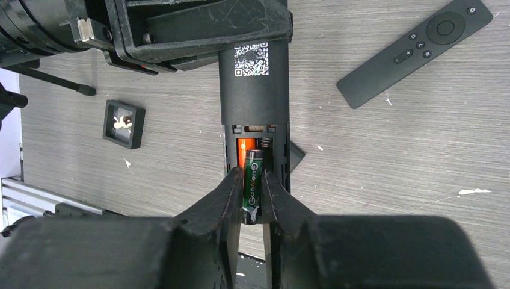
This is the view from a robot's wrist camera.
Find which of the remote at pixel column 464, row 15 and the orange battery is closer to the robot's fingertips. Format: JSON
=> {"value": "orange battery"}
